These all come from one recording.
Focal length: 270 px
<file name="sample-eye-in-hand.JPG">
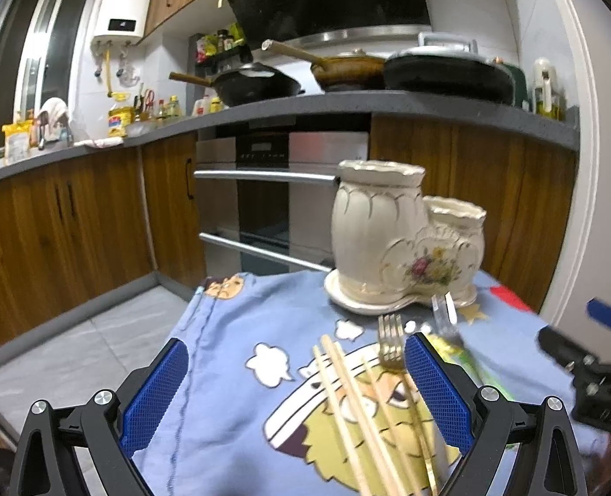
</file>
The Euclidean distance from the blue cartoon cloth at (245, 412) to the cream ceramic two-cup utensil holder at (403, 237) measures 7.4 inches.
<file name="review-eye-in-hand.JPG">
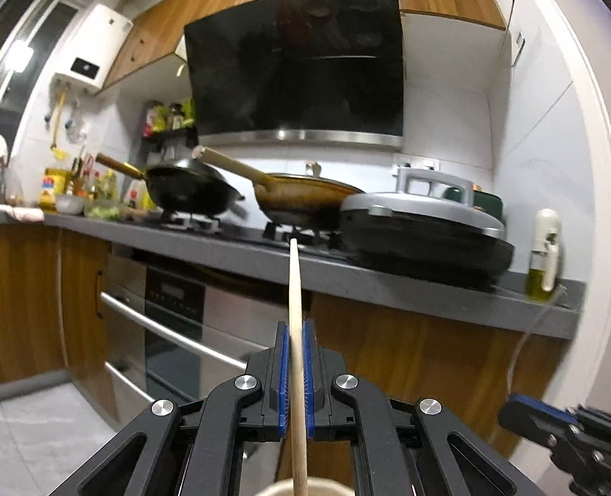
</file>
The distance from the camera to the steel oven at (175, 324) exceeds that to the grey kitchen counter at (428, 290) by 6.9 inches.
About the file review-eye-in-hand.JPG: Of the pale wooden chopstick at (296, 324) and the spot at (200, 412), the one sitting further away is the pale wooden chopstick at (296, 324).
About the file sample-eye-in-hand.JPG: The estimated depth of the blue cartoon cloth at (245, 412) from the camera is 6.1 inches.
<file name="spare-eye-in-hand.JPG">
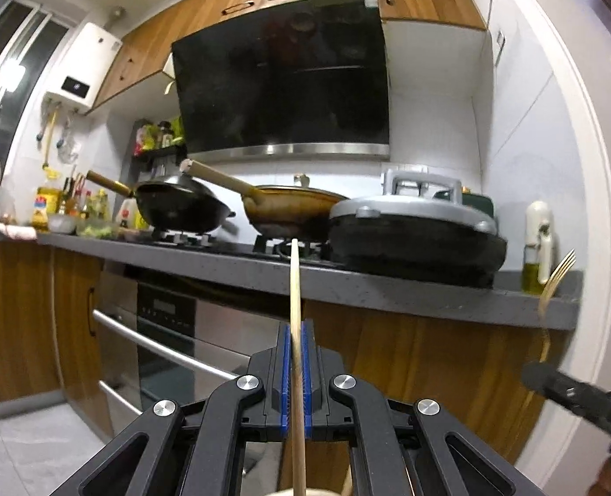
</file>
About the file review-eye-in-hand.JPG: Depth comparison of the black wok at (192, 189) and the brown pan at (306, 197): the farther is the black wok.
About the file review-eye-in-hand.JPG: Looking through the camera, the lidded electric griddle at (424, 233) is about 11.8 inches away.
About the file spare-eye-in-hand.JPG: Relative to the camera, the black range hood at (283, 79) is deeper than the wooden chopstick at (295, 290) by 27.4 inches.
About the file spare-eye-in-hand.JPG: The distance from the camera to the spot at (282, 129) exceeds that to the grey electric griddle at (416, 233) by 26.0 inches.
